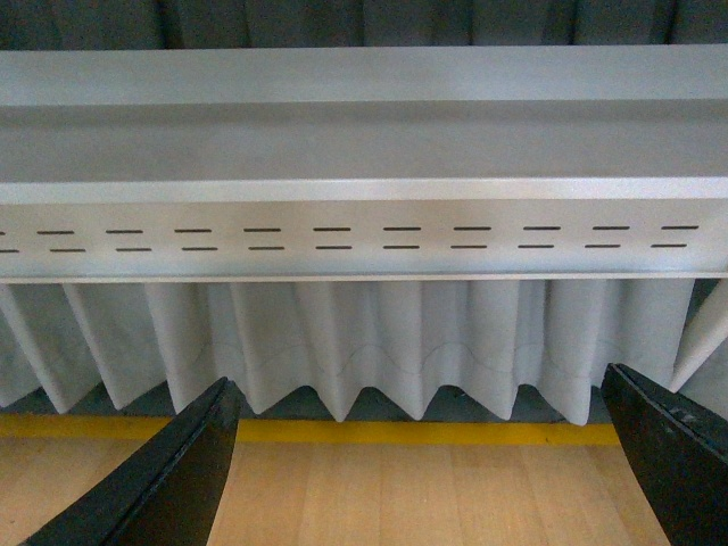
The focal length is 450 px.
the spot at pixel (571, 369) distance from the spot at pixel (289, 457) (cm): 48.1
the spot at pixel (289, 457) depth (cm): 73.6
camera-nearest of the spot at pixel (257, 23) and the spot at pixel (218, 349): spot at pixel (257, 23)
camera range to the spot at pixel (319, 445) (cm): 74.7
depth reading for the spot at pixel (451, 307) (cm): 75.3
camera-to-spot at pixel (571, 369) distance (cm): 73.2
the spot at pixel (319, 445) to the spot at pixel (257, 23) straight line (cm): 62.2
